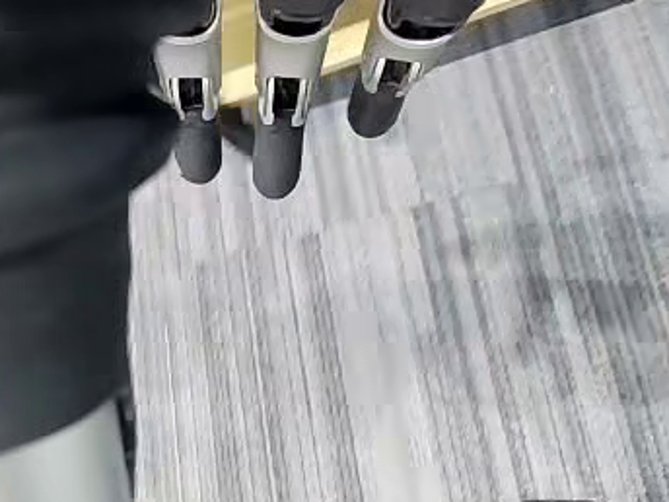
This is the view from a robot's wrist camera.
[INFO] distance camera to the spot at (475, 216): 0.611 meters
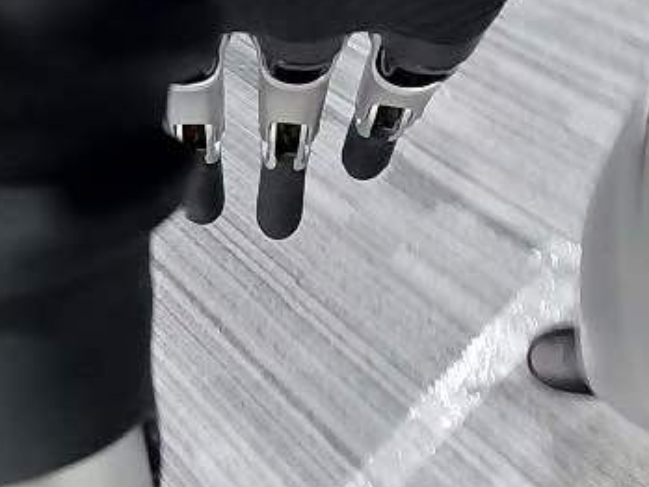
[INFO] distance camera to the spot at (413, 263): 0.603 meters
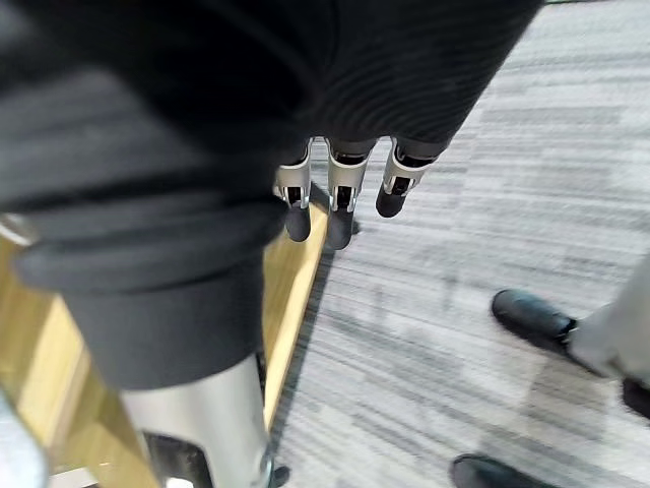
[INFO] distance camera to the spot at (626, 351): 0.280 meters
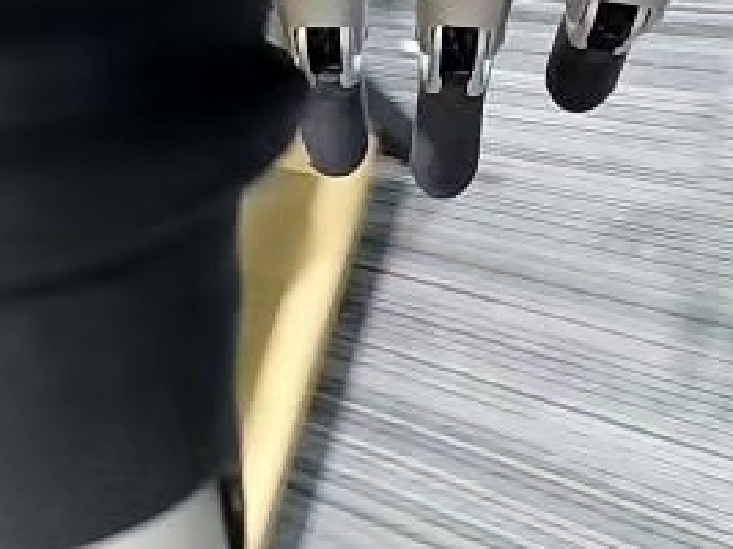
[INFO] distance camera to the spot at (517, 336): 0.646 meters
